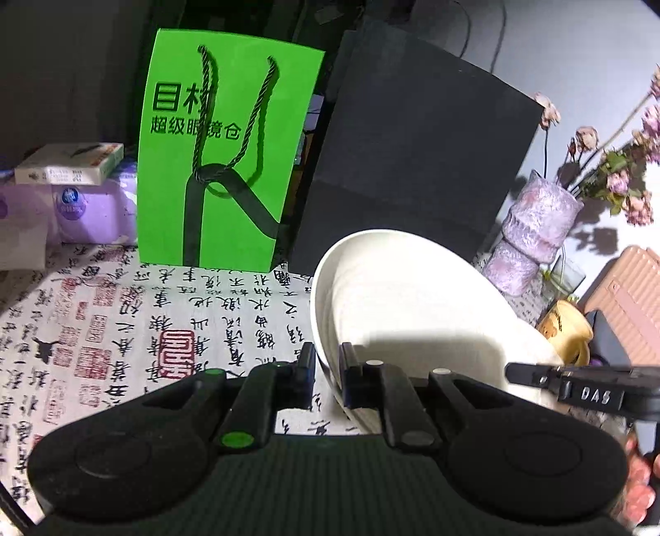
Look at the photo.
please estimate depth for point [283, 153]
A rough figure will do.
31 centimetres.
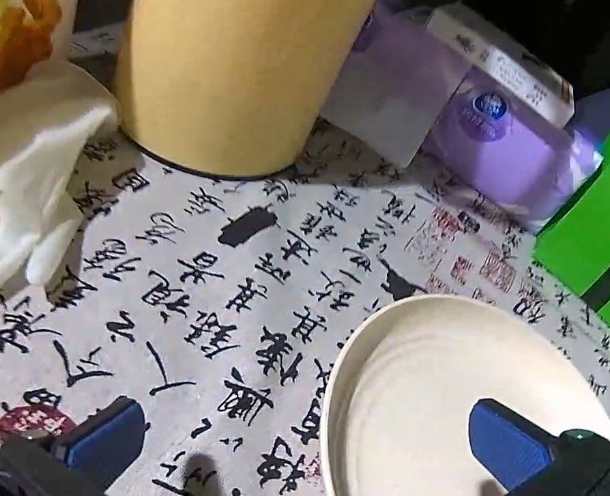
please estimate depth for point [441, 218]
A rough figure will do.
38 centimetres.
